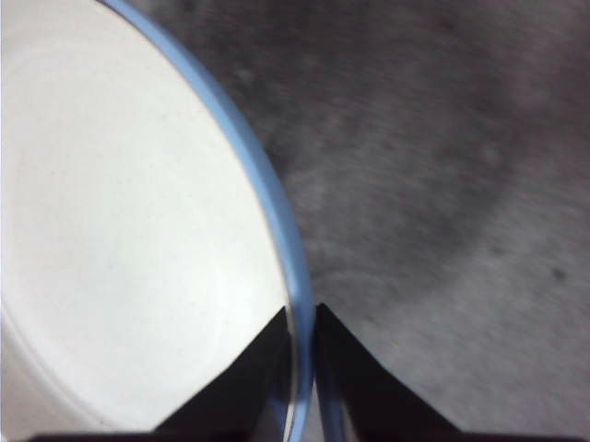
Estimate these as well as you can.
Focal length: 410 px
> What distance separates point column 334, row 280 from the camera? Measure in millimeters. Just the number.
220
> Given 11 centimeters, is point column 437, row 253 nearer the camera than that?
no
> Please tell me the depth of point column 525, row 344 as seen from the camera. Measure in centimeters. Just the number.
18.2
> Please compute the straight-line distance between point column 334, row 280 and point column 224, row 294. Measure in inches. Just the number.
3.1
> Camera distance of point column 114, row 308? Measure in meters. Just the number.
0.183
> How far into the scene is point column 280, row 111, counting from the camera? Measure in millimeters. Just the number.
213
